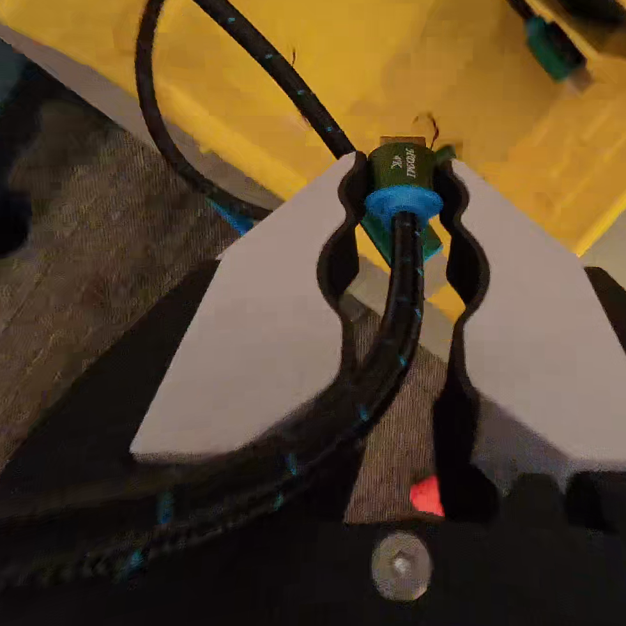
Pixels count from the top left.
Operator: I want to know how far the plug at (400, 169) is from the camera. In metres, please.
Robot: around 0.121 m
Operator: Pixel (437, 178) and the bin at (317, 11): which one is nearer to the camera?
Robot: pixel (437, 178)
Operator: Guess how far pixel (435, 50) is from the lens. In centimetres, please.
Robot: around 24.0 cm
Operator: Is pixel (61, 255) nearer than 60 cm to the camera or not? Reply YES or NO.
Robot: NO
